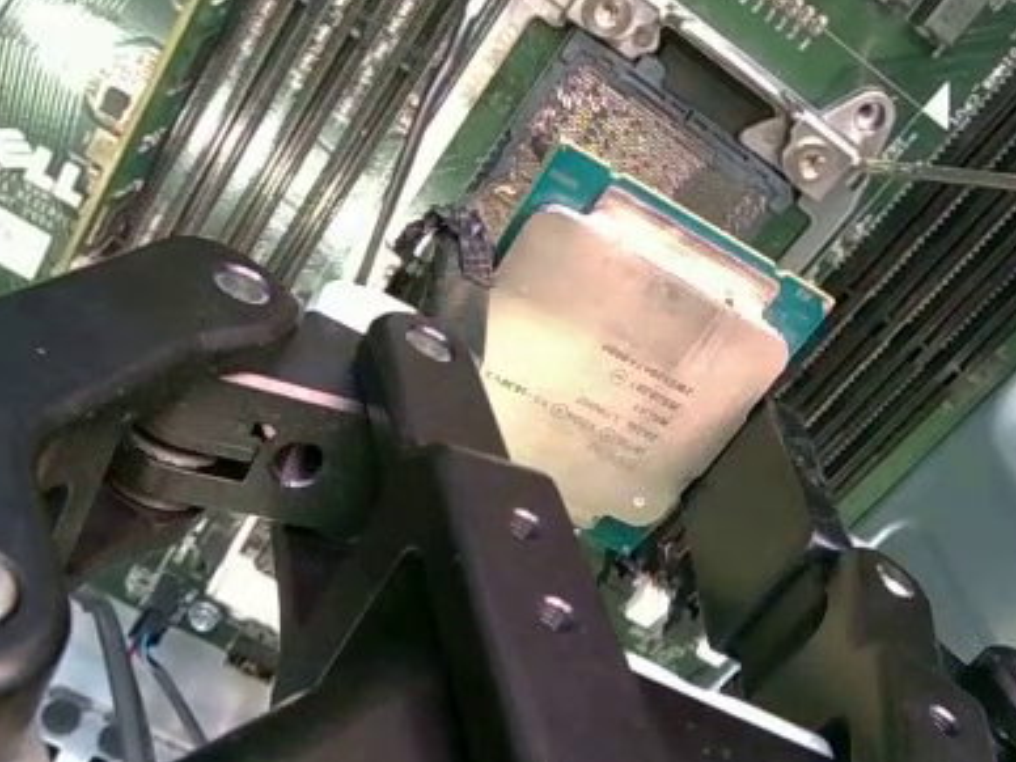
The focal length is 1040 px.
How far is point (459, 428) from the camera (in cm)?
10.2
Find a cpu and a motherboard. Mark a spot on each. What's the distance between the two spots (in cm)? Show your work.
Cpu: at (655, 381), depth: about 15.0 cm
Motherboard: at (35, 106), depth: about 19.3 cm
Offset in the image plane: about 12.3 cm
Depth offset = 19.3 - 15.0 = 4.3 cm
Distance = sqrt(offset in the image plane^2 + depth offset^2) = sqrt(12.3^2 + 4.3^2) = 13.0 cm
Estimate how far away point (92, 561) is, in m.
0.098
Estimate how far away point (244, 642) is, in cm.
26.0
